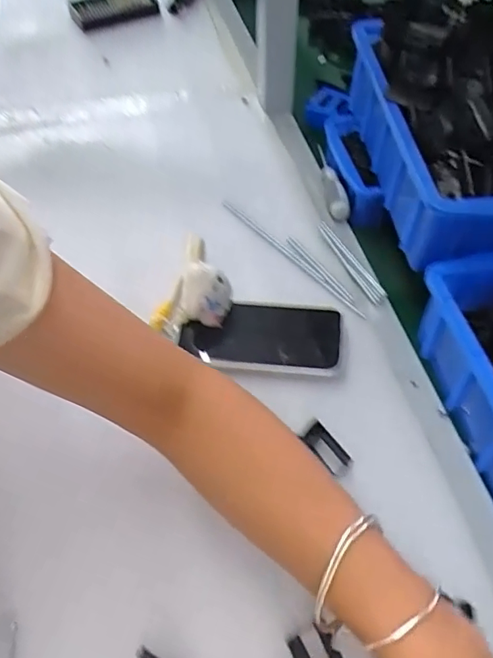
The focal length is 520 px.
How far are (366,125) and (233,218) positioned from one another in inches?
6.89

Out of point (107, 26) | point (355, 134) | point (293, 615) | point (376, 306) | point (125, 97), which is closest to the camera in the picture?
point (293, 615)

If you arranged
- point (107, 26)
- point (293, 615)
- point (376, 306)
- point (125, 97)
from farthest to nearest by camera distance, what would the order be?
point (107, 26)
point (125, 97)
point (376, 306)
point (293, 615)

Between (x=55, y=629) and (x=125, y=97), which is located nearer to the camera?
(x=55, y=629)

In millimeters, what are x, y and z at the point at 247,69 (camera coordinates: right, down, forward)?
(2, -360, 719)

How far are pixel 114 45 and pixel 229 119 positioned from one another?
254 millimetres

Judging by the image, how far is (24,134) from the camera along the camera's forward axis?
0.665 metres

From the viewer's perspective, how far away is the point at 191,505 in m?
0.349

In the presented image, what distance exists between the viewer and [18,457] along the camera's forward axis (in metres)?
0.344

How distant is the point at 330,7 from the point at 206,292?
61.7cm

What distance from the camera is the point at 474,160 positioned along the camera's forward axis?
43.1 cm

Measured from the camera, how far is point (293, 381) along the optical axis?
437 mm

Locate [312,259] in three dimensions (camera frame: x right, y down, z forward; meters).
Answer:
(0.068, -0.072, 0.532)

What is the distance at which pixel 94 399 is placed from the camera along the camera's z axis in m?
0.320

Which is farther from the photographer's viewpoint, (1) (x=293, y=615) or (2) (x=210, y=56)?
(2) (x=210, y=56)

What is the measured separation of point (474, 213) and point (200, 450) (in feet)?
0.914

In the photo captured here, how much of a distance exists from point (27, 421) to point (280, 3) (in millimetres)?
539

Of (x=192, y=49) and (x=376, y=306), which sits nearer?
(x=376, y=306)

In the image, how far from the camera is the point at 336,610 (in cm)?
26.8

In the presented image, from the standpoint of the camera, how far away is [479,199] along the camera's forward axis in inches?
15.95

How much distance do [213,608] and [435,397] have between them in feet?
0.796

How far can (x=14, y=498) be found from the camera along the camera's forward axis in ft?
1.126

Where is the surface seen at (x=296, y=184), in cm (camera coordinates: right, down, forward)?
(5.9, -17.0, 60.6)
